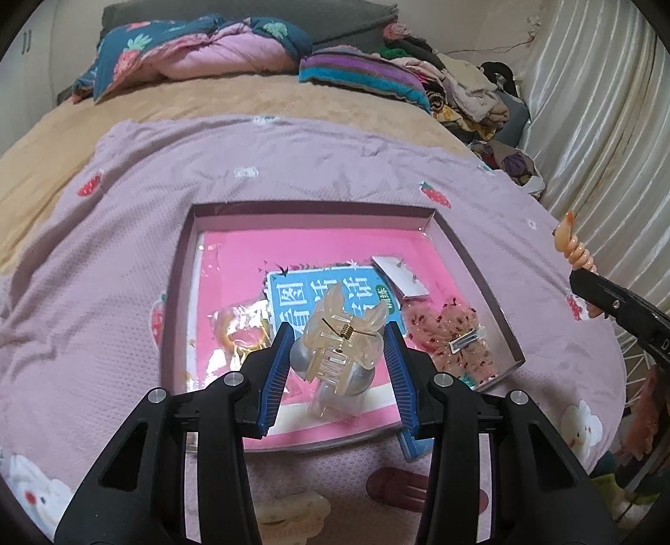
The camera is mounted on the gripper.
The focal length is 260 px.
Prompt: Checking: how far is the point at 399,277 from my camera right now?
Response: 10.3 inches

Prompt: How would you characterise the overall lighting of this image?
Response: Soft, fairly even indoor light.

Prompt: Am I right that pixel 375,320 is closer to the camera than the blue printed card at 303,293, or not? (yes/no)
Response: yes

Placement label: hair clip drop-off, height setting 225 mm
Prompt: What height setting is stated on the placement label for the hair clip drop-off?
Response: 225 mm

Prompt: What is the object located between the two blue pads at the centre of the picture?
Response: It is a translucent claw-style hair clip.

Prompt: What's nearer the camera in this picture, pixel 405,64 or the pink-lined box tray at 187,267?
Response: the pink-lined box tray at 187,267

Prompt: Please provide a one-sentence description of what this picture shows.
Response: A black gripper with blue pads is positioned at a translucent claw clip above a pink-lined box of small items on a bed, while another black gripper at the right holds a peach-coloured object.

